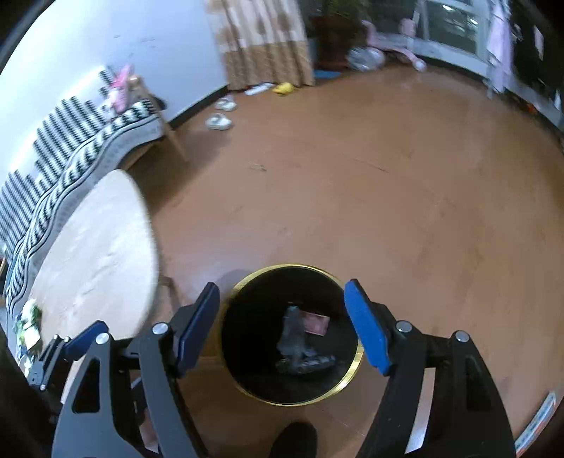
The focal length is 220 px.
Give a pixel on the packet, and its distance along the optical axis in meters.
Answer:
(317,323), 0.508 meters

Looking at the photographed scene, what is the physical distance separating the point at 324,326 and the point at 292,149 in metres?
0.782

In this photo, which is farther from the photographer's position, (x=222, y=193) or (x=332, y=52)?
(x=332, y=52)

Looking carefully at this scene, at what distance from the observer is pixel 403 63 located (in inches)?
61.34

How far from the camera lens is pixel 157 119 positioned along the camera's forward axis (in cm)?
83.0

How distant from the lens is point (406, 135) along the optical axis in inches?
34.21

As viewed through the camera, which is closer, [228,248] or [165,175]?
[228,248]

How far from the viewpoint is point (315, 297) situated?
47.9 cm

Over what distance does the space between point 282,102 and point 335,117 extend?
46.2 cm

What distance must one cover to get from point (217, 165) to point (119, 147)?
530 mm

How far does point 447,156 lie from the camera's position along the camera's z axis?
74.0 cm

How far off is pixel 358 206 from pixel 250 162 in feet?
1.821

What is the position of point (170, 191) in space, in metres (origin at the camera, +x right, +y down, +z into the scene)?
(-0.600, -0.211, 1.033)

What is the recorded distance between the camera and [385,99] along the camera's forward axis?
1106mm

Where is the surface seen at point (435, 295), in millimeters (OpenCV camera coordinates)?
(436, 186, 487)

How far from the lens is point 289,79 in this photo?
141.1 cm

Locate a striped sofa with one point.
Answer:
[71, 141]

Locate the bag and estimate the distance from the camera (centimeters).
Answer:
(293,335), 48.2 centimeters

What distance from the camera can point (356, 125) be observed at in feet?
3.220

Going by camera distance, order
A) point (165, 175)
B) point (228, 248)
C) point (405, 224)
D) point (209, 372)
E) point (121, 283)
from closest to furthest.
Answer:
point (121, 283), point (209, 372), point (405, 224), point (228, 248), point (165, 175)
